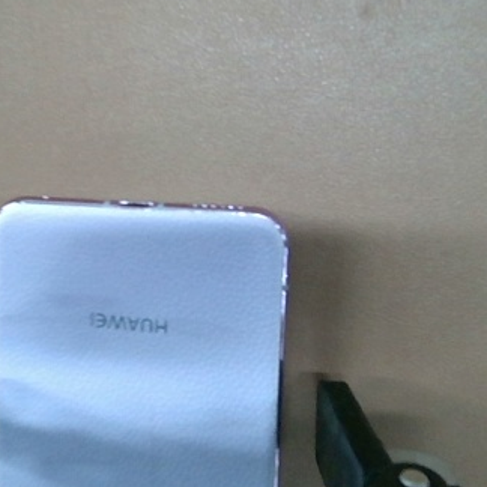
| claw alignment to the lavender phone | left by 0 centimetres and up by 2 centimetres |
